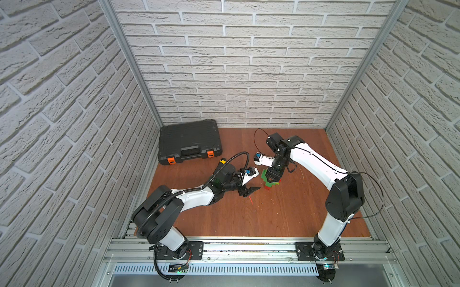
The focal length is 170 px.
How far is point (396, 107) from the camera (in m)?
0.73
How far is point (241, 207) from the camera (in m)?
0.88
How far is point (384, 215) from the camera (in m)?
0.80
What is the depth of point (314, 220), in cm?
84.7
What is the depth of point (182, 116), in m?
1.20
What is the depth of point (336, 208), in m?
0.49
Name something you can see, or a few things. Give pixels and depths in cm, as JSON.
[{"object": "black plastic tool case", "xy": [180, 143], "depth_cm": 104.6}]
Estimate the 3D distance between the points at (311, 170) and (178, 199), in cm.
41.8
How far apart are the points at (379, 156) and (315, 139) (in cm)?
40.8
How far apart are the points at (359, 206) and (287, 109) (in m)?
0.78
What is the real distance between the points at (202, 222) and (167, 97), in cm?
76.0
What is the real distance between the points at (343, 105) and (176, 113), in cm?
108.0
